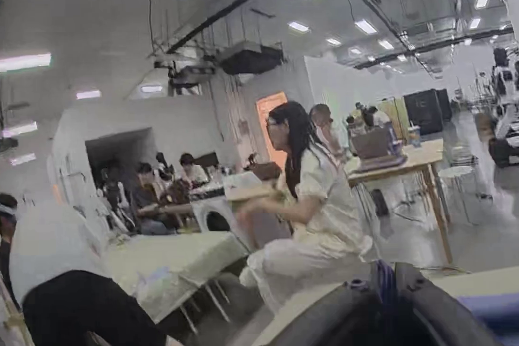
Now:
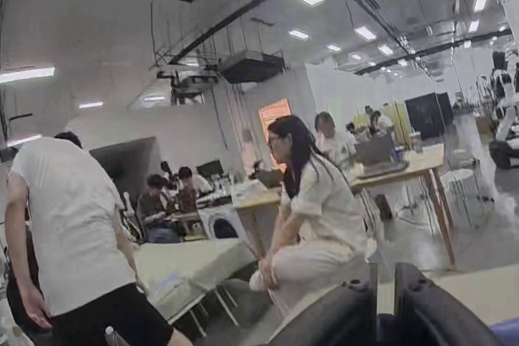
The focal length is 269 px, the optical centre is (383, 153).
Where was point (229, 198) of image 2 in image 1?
[221, 191]
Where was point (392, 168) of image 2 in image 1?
[389, 162]
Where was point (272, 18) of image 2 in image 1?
[271, 9]
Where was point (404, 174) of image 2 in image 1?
[402, 169]
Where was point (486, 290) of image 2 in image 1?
[485, 290]
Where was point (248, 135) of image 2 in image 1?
[244, 127]
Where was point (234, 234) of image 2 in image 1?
[227, 227]
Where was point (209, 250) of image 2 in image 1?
[200, 243]
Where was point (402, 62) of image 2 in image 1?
[401, 58]
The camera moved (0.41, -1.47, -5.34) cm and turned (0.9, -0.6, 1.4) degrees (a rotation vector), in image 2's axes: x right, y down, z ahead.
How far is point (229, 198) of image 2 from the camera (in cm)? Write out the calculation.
Match in image 1: (221, 191)
Lens distortion: too large to triangulate
Depth ≈ 212.4 cm
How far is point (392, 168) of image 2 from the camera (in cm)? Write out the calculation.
Match in image 1: (389, 162)
Lens distortion: small
Without the rotation = (389, 162) rotated by (-0.9, 0.6, -1.4) degrees = (392, 166)
Shift in y = 166 − 168 = -2 px, too small to triangulate
Depth ≈ 181.5 cm
